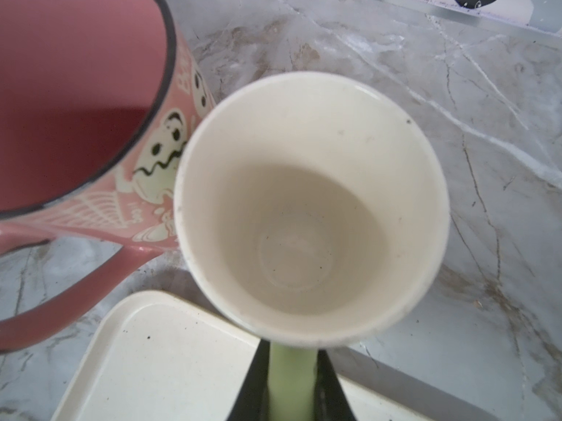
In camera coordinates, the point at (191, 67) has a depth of 0.08 m.
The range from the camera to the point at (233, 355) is 0.16 m.
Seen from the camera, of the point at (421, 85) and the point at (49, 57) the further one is the point at (421, 85).
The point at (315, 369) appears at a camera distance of 0.07 m.
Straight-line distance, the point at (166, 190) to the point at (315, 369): 0.07 m.
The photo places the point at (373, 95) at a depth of 0.08 m.
